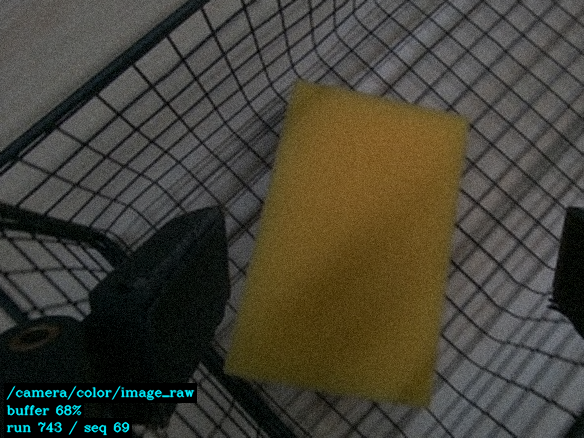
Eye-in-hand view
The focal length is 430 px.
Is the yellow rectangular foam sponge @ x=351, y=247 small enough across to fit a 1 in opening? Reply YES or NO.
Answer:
NO
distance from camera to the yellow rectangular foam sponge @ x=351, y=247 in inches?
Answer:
5.8 in
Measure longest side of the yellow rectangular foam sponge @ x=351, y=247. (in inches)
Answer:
4.1 in
